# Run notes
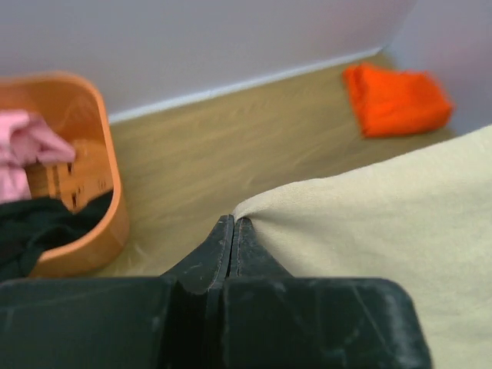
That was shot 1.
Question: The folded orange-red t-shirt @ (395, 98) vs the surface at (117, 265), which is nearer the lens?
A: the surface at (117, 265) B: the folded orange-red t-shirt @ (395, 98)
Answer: A: the surface at (117, 265)

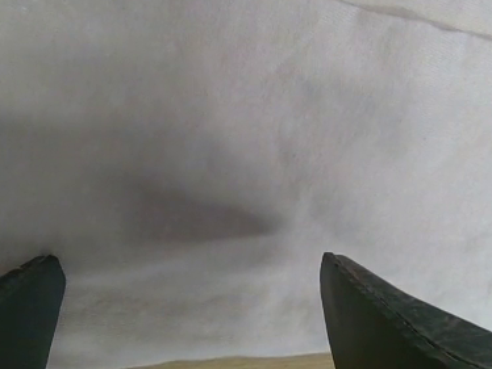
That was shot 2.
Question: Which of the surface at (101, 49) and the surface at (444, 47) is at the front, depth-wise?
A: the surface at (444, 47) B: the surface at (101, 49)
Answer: B: the surface at (101, 49)

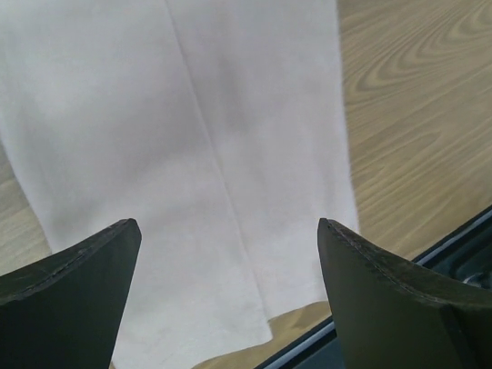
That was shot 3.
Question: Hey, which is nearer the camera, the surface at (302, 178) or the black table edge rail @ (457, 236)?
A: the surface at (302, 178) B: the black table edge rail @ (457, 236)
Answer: A: the surface at (302, 178)

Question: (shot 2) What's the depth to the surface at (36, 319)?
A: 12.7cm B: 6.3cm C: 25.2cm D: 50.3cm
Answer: A: 12.7cm

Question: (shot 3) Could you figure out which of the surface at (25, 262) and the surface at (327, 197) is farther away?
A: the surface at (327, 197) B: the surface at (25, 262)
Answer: A: the surface at (327, 197)

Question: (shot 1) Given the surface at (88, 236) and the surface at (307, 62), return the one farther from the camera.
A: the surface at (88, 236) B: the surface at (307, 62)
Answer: B: the surface at (307, 62)

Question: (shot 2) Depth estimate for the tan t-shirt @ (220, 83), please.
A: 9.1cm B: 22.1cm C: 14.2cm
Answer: C: 14.2cm

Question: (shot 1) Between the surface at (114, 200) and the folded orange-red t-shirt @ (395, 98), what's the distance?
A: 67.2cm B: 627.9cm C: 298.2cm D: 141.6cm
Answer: A: 67.2cm

